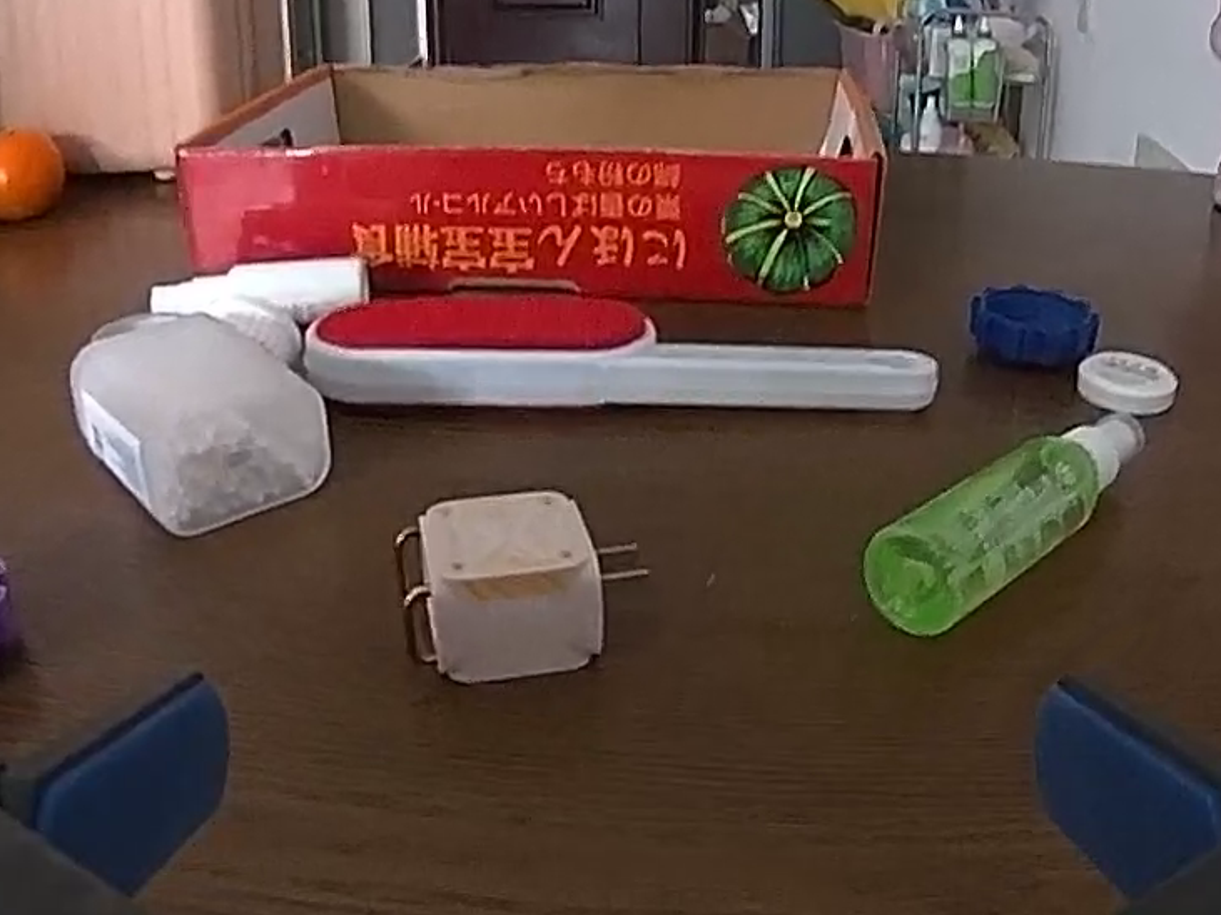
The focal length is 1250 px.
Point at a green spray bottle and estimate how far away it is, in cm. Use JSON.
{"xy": [993, 530], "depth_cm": 33.0}
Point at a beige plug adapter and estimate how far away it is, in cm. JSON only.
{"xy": [505, 580], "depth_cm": 30.0}
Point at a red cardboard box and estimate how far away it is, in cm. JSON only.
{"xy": [531, 222], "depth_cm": 54.8}
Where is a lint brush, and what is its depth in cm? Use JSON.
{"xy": [613, 354], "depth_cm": 44.2}
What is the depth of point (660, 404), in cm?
45.8
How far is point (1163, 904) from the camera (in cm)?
6.8
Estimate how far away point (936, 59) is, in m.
2.12
